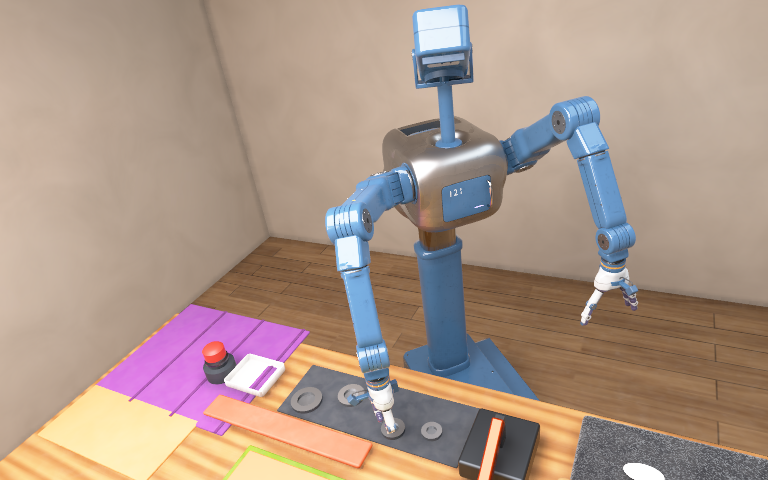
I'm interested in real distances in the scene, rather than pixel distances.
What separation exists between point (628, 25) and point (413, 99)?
1112mm

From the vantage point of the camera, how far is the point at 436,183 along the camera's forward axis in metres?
1.532

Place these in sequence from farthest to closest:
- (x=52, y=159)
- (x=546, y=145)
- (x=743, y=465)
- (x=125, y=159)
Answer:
(x=125, y=159) > (x=52, y=159) > (x=546, y=145) > (x=743, y=465)

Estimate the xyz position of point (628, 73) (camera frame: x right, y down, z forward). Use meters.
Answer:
(1.108, -0.754, 2.436)

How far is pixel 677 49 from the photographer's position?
230.6 centimetres

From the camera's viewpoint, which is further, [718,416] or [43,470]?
[718,416]

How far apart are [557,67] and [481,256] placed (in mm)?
1214

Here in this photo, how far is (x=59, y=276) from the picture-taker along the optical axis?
265.2 centimetres

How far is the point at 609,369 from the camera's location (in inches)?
98.12

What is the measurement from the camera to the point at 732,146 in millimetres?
2403

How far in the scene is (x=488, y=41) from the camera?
263.5cm

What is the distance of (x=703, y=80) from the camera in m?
2.322

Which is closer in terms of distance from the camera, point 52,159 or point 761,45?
point 761,45

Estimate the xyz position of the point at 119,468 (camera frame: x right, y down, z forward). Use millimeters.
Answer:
(-727, 628, 1479)

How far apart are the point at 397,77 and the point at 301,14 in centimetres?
65.4

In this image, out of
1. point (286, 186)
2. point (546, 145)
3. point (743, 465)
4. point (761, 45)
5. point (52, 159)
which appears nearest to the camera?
point (743, 465)

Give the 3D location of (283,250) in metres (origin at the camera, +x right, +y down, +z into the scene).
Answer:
(-0.723, 0.076, 3.869)

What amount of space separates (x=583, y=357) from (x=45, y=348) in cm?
261.3

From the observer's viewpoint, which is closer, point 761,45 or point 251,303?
point 761,45

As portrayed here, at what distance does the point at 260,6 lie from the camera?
3097 mm

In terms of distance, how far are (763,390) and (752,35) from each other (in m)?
1.470

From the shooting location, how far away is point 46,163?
2.532m

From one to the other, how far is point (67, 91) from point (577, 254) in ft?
9.047
